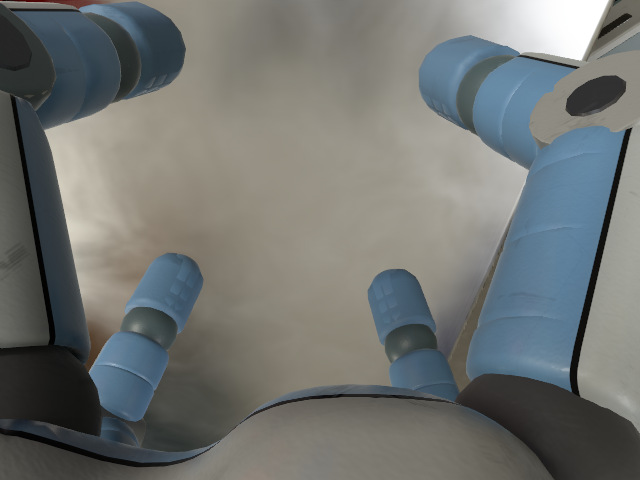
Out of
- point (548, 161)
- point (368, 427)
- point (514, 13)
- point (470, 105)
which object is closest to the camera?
point (368, 427)

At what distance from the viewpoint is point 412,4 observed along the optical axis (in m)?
0.206

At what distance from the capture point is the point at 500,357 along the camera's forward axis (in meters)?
0.056

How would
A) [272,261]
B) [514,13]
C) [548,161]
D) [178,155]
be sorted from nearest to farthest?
1. [548,161]
2. [514,13]
3. [178,155]
4. [272,261]

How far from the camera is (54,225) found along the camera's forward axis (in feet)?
0.199

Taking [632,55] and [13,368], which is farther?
[632,55]

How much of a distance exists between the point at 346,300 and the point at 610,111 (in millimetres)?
267

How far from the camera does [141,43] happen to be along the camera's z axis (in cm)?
10.5

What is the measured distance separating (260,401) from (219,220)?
20.0cm

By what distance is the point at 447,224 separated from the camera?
28.5 cm

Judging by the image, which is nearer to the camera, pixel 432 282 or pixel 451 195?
pixel 451 195

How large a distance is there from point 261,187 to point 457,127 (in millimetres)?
112

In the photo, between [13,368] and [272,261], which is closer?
[13,368]

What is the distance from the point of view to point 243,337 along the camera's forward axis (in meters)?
0.353

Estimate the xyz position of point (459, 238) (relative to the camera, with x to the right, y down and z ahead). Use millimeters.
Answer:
(88, -1, 292)

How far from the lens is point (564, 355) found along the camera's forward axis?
0.169 ft

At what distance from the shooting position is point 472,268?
0.309 meters

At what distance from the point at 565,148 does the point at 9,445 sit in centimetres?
7.6

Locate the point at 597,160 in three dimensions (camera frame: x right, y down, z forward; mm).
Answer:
(39, -11, 65)

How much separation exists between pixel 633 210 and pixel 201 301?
0.300m

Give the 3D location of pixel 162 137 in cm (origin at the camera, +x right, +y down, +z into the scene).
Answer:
(-8.4, -5.5, 24.7)

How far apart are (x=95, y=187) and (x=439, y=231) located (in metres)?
0.206

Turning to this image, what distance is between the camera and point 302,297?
325 millimetres
